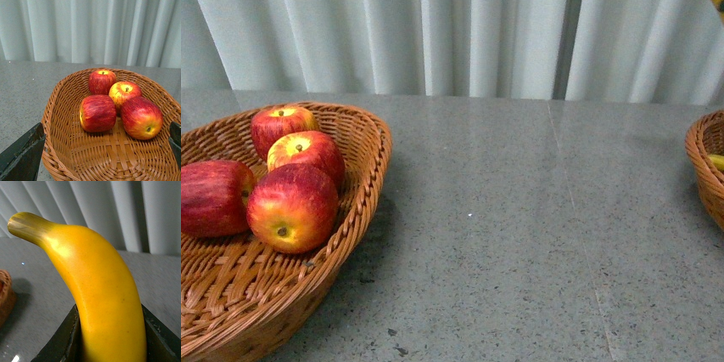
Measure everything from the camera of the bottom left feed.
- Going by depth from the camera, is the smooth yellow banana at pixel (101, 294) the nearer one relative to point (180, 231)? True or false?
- true
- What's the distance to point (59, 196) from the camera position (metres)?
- 0.413 metres
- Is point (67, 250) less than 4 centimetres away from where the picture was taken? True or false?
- false
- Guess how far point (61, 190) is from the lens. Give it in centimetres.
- 40.3 centimetres
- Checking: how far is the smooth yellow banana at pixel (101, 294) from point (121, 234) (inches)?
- 16.2 inches
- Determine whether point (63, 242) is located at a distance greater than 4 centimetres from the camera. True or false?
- true
